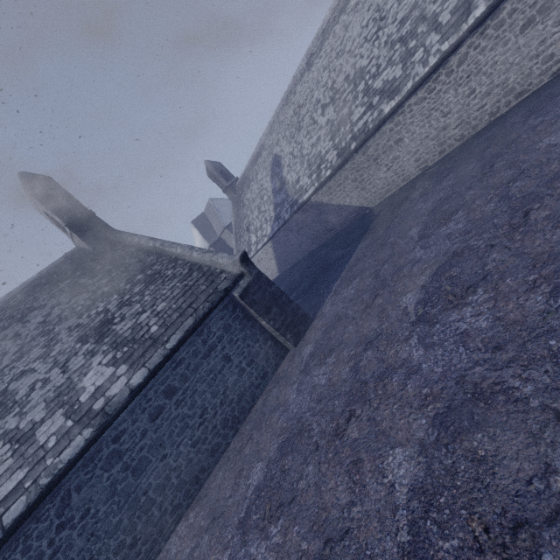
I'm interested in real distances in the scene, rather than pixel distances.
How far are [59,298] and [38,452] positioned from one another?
19.0 ft

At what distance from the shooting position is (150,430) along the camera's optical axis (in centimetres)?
685

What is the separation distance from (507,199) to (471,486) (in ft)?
18.1

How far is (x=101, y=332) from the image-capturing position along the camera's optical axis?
8484 millimetres

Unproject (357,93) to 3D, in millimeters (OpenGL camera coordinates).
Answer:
(3658, 8825, -13227)

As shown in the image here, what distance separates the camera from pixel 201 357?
7875 millimetres

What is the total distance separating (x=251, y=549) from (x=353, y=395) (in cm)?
278

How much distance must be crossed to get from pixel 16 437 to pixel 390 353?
870 cm

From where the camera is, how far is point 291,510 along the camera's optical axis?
13.8 ft

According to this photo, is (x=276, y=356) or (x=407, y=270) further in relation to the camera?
(x=276, y=356)

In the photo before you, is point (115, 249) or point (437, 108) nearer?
point (437, 108)

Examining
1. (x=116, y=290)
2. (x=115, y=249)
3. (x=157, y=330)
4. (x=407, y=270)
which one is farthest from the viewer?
(x=115, y=249)

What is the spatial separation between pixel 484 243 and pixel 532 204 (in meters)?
0.99

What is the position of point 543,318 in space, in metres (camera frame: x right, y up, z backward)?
(3.14, -0.46, -3.33)

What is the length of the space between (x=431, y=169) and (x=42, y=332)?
51.1 feet

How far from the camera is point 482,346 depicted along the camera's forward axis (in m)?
3.71

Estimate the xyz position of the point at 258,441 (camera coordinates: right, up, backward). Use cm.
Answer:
(-49, -372, -645)

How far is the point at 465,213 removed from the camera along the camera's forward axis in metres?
6.63

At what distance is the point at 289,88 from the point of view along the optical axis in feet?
64.2

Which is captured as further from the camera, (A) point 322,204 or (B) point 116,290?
(A) point 322,204

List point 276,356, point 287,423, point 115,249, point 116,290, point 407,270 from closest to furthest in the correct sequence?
point 287,423 < point 407,270 < point 276,356 < point 116,290 < point 115,249

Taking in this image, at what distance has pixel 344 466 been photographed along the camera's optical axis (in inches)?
159

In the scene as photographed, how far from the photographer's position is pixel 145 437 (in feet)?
22.2
